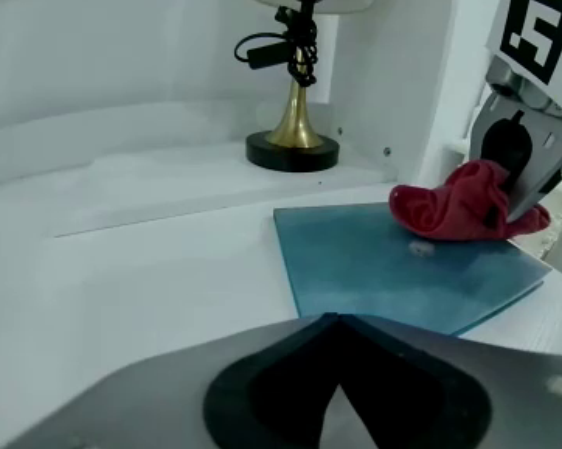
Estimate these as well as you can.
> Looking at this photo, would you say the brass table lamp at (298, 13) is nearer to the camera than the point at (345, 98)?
yes
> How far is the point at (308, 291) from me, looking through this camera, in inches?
about 5.2 in
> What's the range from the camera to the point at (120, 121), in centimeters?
about 30.5 cm
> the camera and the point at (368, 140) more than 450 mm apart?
no
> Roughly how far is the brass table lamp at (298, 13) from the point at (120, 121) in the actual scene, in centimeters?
about 28.4 cm
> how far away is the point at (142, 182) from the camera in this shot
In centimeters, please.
about 24.1 cm
